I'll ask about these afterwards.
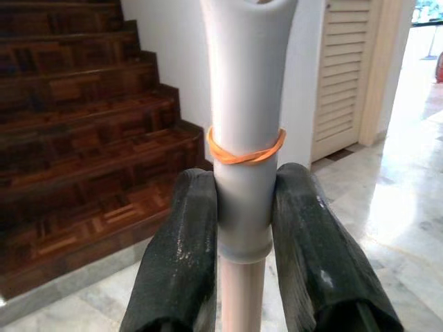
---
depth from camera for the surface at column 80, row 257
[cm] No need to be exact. 95 cm
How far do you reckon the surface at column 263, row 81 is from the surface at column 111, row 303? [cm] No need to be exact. 105 cm
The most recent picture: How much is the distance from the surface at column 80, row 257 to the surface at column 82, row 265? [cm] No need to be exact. 4 cm
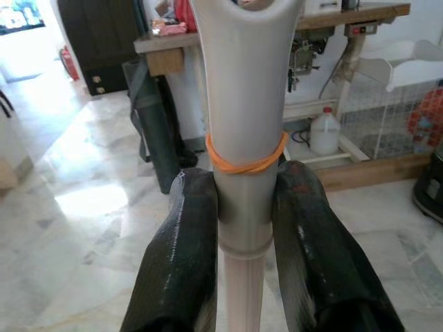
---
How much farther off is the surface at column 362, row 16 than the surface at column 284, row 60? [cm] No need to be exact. 88 cm
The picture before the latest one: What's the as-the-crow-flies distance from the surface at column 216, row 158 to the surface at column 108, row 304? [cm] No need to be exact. 103 cm
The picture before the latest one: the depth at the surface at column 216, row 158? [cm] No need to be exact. 8 cm
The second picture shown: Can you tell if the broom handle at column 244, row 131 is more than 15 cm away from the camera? no
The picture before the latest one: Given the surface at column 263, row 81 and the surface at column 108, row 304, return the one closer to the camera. the surface at column 263, row 81
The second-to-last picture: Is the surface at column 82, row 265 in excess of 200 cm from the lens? no
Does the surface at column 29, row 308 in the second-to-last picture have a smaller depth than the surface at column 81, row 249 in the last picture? yes
